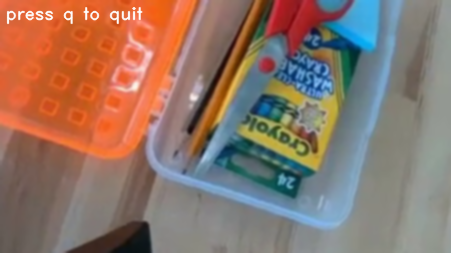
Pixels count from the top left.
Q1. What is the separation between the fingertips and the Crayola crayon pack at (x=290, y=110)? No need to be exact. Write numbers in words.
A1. nineteen centimetres

